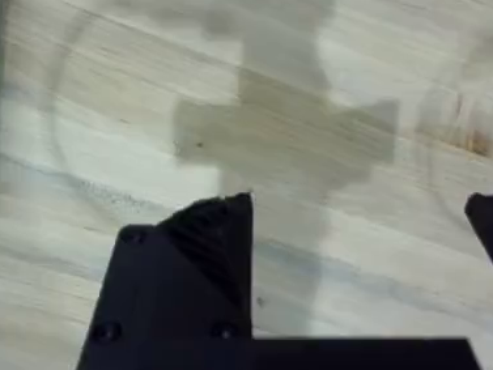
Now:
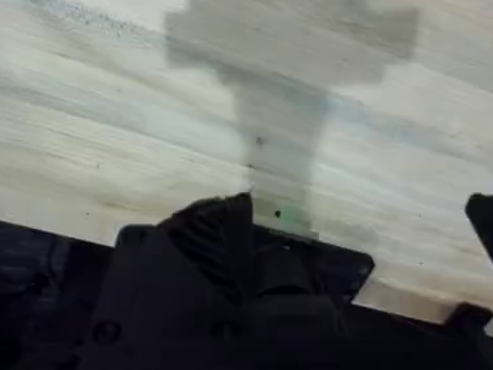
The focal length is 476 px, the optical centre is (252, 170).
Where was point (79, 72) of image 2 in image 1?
[102, 243]
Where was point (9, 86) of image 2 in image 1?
[40, 256]
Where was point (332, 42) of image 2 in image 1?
[320, 213]
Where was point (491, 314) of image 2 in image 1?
out of view
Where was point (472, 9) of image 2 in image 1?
[436, 185]
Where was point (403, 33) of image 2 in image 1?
[380, 205]
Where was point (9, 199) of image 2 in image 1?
[23, 363]
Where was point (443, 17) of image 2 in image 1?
[413, 191]
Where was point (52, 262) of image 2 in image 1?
out of view
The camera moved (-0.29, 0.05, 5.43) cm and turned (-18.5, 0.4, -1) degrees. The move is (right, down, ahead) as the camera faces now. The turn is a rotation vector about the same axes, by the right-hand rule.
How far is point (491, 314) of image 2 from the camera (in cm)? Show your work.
Match in image 1: out of view, so can't triangulate
Depth ≈ 54.8 cm
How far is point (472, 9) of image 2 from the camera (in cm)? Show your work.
Match in image 1: (436, 185)
Lens distortion: small
Without the rotation = (436, 185) rotated by (18.5, -0.4, 1) degrees = (441, 31)
Parallax in x = 441 - 472 = -31 px
Pixels from centre = 441 - 252 = 189 px
Depth = (focal length · move right - pixels from centre · move ahead) / parallax = (476 · (-0.29) - 189 · 5.43) / (-31) = (-138.04 - 1026.27) / (-31) = -1164.31 / (-31) = 37.6 cm
